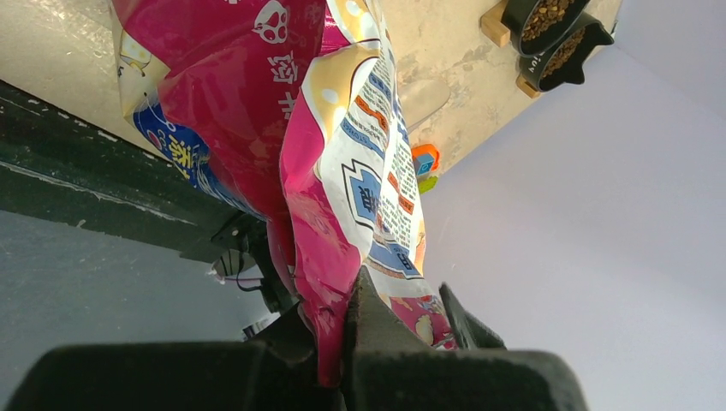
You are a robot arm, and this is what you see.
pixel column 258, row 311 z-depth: 824 millimeters.
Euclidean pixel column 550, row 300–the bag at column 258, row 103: 716 millimeters.
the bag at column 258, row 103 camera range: 132 millimeters.
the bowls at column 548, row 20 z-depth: 510 millimeters.
